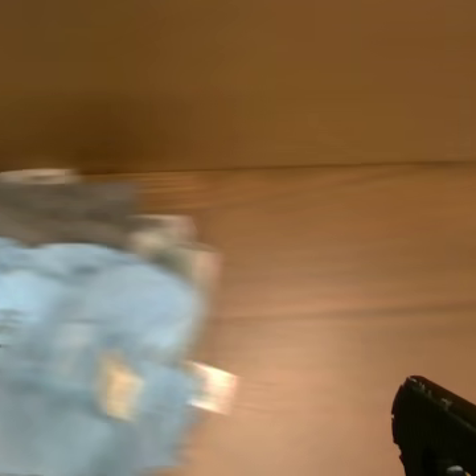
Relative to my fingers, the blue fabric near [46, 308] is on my left.
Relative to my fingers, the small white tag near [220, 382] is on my right.
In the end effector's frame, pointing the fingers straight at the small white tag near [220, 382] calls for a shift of 25 millimeters to the right and 226 millimeters down.
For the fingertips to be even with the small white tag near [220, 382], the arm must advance 231 millimeters.
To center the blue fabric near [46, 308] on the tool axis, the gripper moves 103 millimeters to the left and 106 millimeters down.
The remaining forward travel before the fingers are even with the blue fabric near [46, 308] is 180 millimeters.
